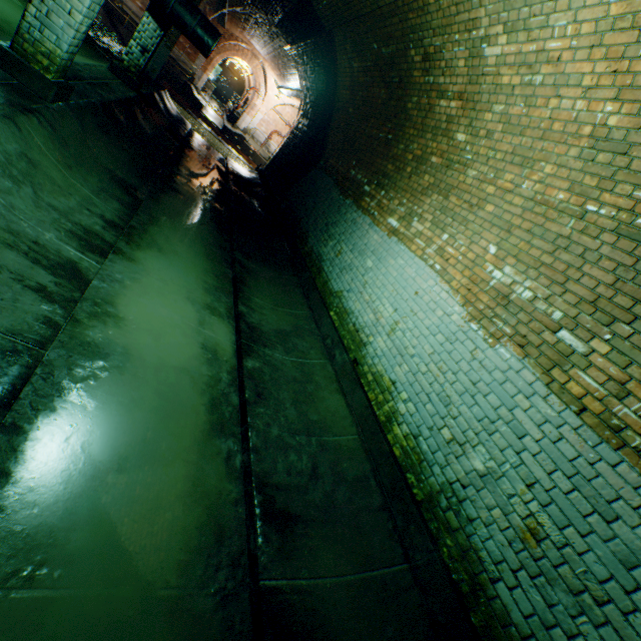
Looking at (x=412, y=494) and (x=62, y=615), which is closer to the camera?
(x=62, y=615)

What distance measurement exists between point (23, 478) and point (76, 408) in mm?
514

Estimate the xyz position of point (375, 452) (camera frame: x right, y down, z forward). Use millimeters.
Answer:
(600, 1449, 3525)

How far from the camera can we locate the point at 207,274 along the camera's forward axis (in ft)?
16.1

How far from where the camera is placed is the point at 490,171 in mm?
4027

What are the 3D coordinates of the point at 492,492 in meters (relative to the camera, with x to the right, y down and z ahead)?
(1.44, 1.44, 2.68)

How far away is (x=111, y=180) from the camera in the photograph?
14.6 ft

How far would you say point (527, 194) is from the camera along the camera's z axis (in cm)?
352

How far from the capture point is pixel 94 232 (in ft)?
11.1

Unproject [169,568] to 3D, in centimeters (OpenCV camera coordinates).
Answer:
(-89, 146, 189)

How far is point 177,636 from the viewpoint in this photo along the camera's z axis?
5.58 ft

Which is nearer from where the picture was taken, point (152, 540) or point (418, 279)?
point (152, 540)

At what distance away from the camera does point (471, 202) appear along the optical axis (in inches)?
166

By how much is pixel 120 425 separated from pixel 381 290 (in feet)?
12.1

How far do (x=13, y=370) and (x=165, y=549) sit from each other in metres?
1.41

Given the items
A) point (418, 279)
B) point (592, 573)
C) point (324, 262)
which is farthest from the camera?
point (324, 262)

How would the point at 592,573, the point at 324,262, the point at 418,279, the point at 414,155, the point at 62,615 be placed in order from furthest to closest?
the point at 324,262 > the point at 414,155 > the point at 418,279 > the point at 592,573 > the point at 62,615

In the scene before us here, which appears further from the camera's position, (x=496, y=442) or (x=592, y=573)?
(x=496, y=442)

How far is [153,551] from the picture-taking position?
1.89m

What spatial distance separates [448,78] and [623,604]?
5.91 meters

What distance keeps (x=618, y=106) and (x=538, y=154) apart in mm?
756

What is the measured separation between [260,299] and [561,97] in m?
4.38

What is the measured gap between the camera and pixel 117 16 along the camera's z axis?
65.4 ft
